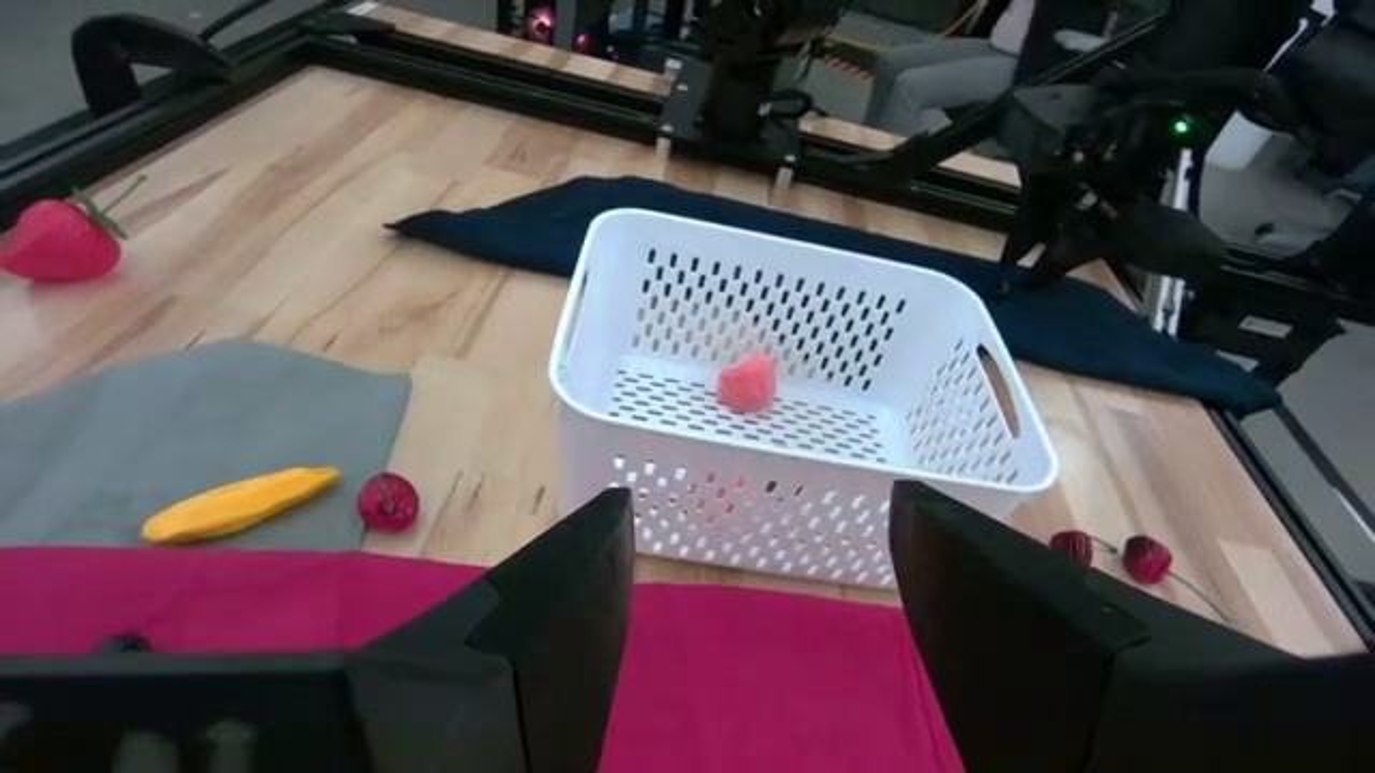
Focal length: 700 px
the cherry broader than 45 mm Nope
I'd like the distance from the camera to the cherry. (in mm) 274 mm
